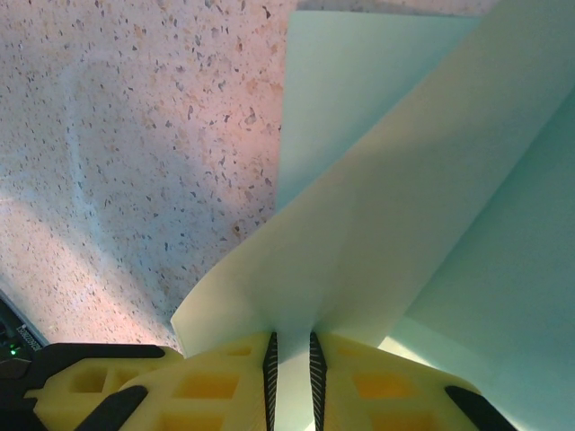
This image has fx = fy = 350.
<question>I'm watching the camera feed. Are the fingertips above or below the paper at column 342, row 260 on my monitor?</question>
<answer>below</answer>
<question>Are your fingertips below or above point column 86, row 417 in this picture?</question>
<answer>above</answer>
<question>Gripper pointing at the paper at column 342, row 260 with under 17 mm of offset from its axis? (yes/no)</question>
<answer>no</answer>
